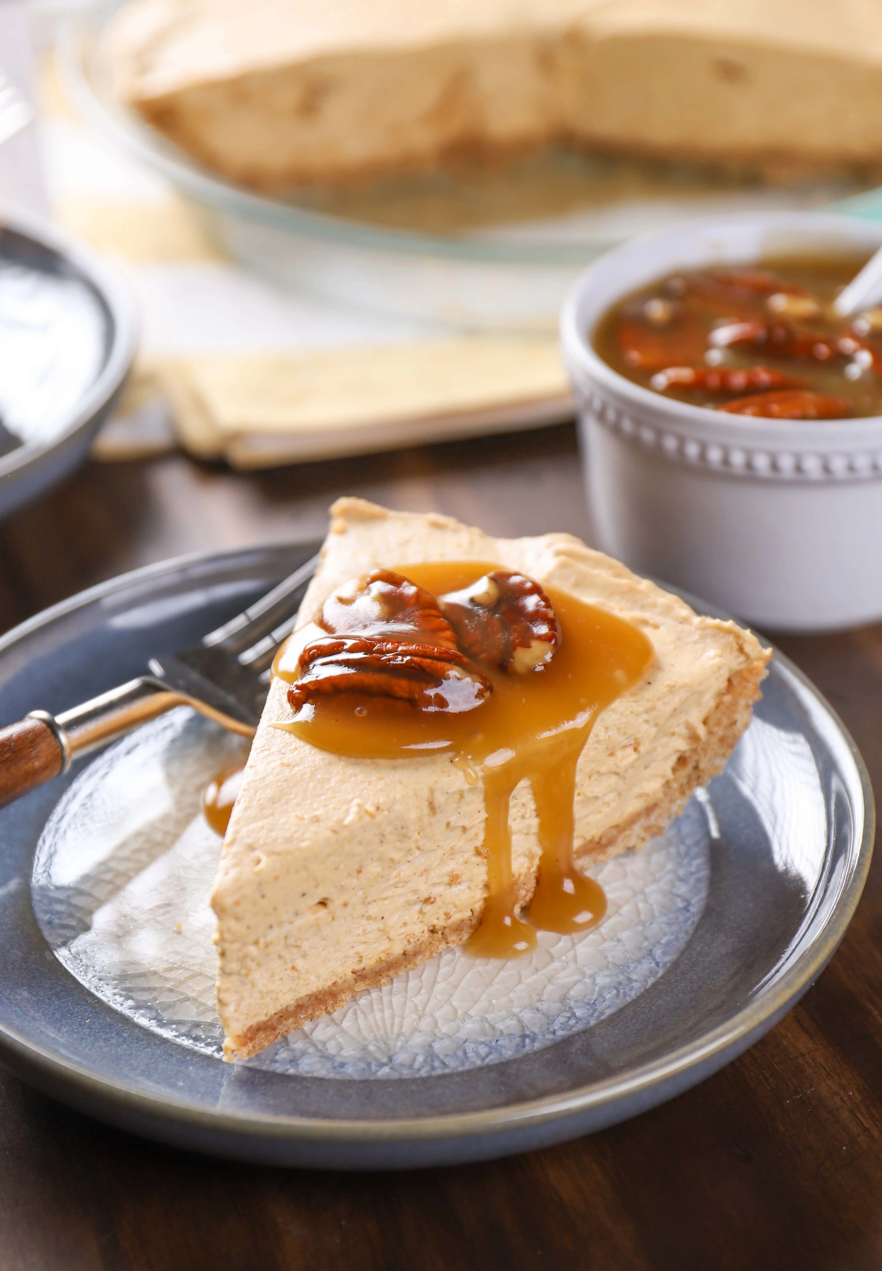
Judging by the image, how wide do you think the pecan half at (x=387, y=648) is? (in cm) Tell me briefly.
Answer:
About 1.9 centimeters across.
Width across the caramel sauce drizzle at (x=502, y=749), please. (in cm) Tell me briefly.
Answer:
About 6.2 centimeters across.
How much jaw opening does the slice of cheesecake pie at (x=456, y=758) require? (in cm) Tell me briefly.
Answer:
Roughly 9.2 centimeters.
